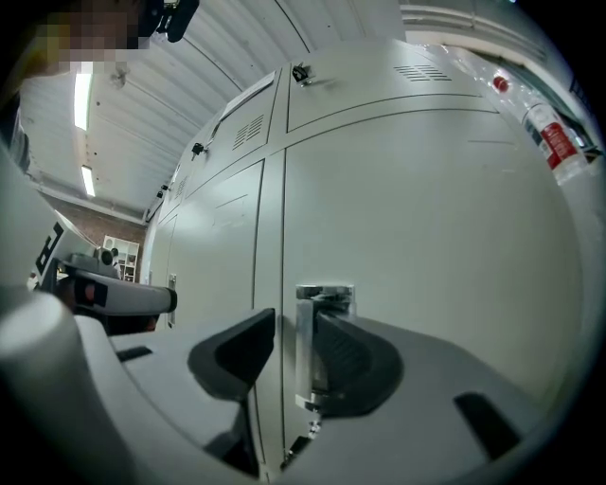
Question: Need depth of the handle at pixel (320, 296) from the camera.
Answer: 4.1 inches.

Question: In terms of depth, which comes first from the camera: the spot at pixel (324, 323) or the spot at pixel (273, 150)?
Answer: The spot at pixel (324, 323).

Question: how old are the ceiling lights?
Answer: i can't tell how old the lights are from a photo.

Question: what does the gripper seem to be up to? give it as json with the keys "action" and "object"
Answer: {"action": "gripping, probably to open the door", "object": "metal handle on a cabinet door"}

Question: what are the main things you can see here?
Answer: there's a row of pale grey metal cabinets with handles and vents, a clear bottle with a red label, a black and grey gripper, a white corrugated ceiling and some strip lights.

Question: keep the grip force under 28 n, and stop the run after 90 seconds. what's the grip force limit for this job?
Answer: the grip force has to stay under 28 n.

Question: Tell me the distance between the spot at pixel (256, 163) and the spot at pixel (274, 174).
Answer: 1.6 inches.

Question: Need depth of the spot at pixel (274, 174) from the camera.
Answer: 5.8 inches.

